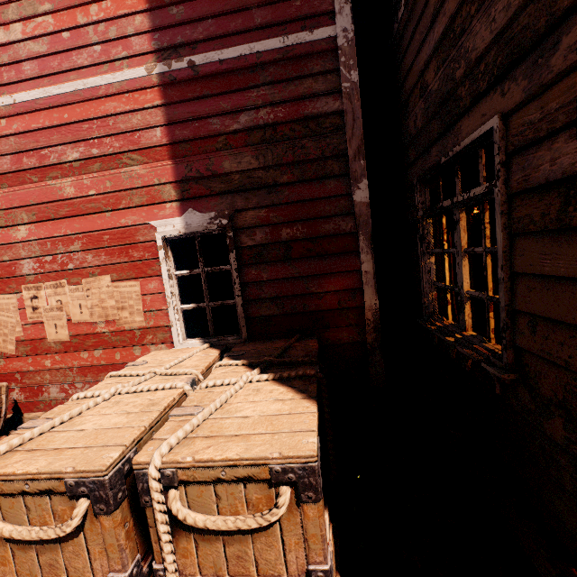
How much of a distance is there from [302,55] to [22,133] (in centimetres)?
350

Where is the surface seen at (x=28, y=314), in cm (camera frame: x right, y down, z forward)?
(-343, 34, 380)

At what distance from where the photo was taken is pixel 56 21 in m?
3.33

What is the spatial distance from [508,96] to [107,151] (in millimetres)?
3882

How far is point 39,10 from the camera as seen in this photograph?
3.33 m

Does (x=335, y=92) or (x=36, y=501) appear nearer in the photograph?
(x=36, y=501)

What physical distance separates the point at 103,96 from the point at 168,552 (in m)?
4.35

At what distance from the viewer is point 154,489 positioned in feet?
4.76

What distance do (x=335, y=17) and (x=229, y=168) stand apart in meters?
1.88

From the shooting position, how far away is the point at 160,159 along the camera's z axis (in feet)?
11.2

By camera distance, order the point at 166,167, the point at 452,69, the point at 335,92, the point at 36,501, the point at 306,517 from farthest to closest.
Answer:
1. the point at 166,167
2. the point at 335,92
3. the point at 452,69
4. the point at 36,501
5. the point at 306,517

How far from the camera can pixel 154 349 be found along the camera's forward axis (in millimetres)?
3699

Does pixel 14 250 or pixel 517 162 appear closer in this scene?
pixel 517 162

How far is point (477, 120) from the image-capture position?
5.99ft

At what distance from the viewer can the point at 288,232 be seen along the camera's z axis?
3.34m

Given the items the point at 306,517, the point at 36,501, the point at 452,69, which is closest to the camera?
the point at 306,517

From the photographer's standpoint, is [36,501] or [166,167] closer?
[36,501]

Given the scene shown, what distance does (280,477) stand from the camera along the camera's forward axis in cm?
143

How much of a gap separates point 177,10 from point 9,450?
4312 mm

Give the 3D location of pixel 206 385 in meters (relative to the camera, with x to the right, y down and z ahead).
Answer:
(-0.65, 0.77, 2.29)

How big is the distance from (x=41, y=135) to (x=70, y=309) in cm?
216

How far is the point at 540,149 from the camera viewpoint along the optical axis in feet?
4.49

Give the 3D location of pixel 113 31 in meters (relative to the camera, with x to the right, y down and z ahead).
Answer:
(-1.99, -2.92, 3.27)
